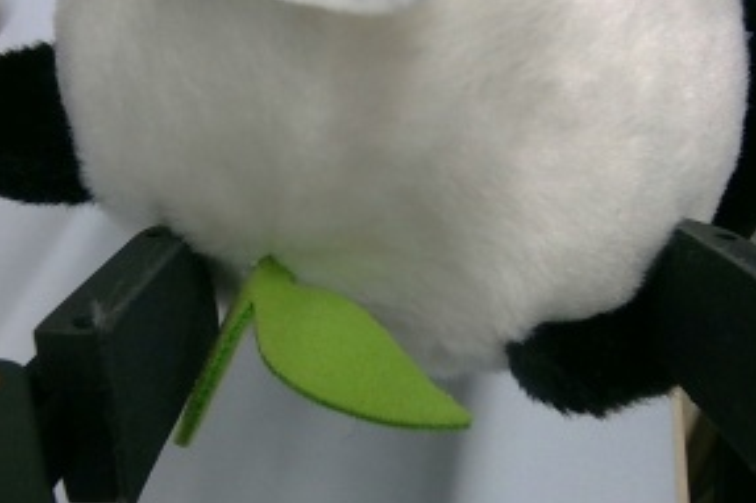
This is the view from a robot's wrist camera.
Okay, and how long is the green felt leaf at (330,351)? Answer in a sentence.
The overall length of the green felt leaf at (330,351) works out to 31 mm.

